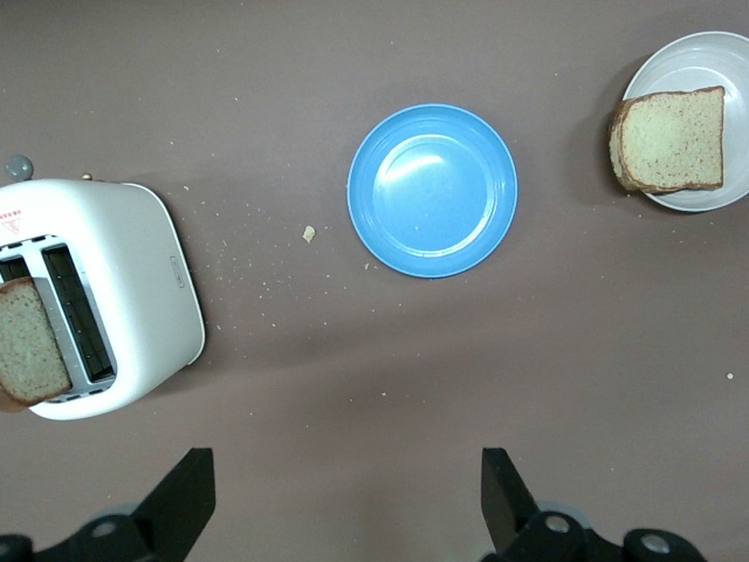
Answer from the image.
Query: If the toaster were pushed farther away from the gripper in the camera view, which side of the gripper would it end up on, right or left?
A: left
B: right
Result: A
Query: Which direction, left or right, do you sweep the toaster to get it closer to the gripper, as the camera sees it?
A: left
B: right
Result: B
